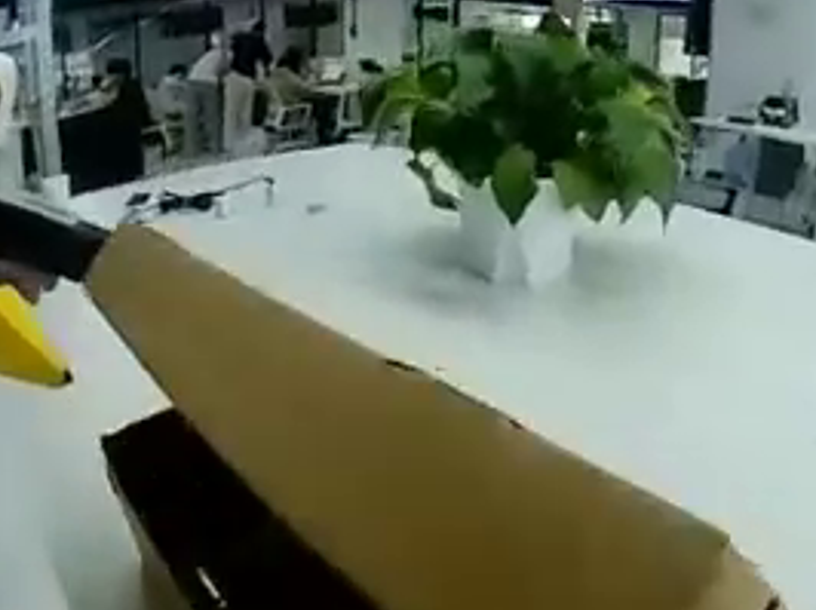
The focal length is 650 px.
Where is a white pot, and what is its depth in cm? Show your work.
Pixel: (529, 249)
Edge pixels: (462, 237), (573, 233)
Span in pixels = √((573 - 462)² + (237 - 233)²) = 111 px
Physical span ≈ 13.1 cm
Distance from the camera = focal length × physical span / span in pixels = 650 × 13.1 / 111 = 76.7 cm
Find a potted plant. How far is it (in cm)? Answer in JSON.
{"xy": [550, 127], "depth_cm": 63.3}
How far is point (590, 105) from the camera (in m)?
0.63
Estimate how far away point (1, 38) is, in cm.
138.0
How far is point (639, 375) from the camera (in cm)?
55.6
